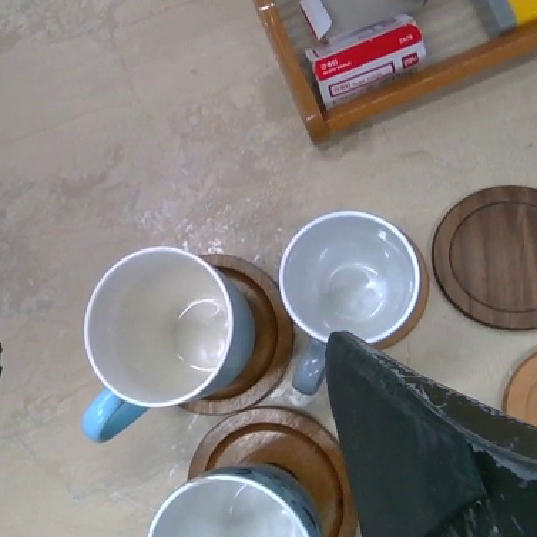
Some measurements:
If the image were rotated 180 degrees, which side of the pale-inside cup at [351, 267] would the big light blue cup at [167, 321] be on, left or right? right
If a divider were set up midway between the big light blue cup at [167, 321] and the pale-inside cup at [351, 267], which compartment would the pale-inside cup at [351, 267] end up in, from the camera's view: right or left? right
